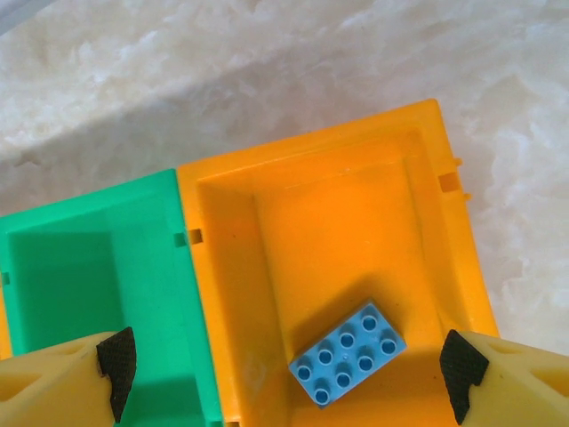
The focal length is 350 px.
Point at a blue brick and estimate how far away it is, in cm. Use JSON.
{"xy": [364, 342], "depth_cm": 19.8}
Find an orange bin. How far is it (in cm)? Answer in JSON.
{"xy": [311, 226], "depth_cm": 22.7}
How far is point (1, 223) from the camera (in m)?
0.195
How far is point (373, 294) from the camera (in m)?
0.216
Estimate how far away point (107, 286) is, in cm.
24.5
